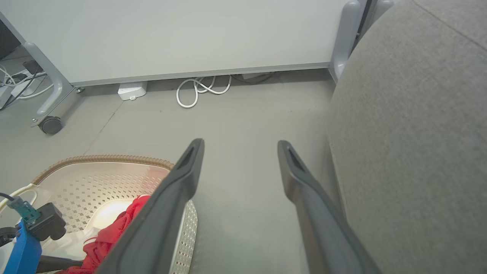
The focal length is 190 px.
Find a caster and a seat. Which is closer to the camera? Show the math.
Caster: at (50, 124), depth ≈ 60.0 cm
Seat: at (411, 133), depth ≈ 14.1 cm
Depths: 14.1 < 60.0
Answer: seat
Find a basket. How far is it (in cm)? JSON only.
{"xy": [102, 157], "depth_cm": 32.4}
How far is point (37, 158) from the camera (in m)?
0.558
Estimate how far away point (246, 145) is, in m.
0.501
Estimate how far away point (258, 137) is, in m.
0.515
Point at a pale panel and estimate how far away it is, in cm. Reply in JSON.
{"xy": [190, 34], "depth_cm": 51.7}
